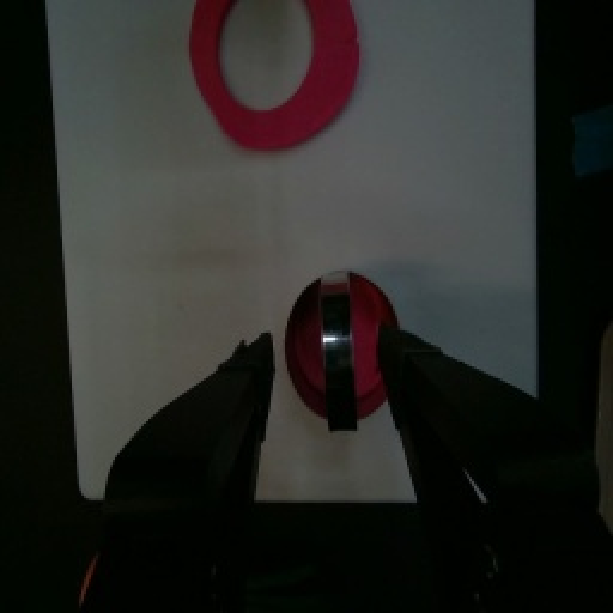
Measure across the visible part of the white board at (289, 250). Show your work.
True size: about 24.8 cm
Edge pixels: (65, 250), (535, 250)
Size in pixels = 535 - 65 = 470 px
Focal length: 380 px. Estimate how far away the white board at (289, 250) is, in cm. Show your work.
Depth = focal length * true size / size in pixels = 380 * 24.8 / 470 = 20.1 cm
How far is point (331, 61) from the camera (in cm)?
18.7
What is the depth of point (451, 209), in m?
0.19
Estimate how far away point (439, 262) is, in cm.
18.8
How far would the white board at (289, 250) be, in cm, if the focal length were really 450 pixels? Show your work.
Depth = focal length * true size / size in pixels = 450 * 24.8 / 470 = 23.7 cm
